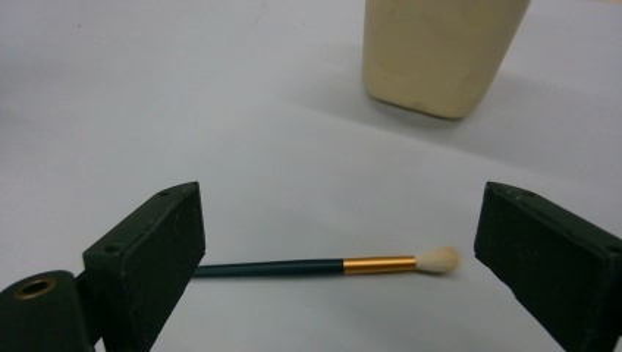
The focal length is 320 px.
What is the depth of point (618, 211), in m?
0.166
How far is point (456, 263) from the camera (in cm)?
15.3
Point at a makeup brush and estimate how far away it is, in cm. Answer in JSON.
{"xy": [437, 261], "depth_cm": 15.1}
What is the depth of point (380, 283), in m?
0.153
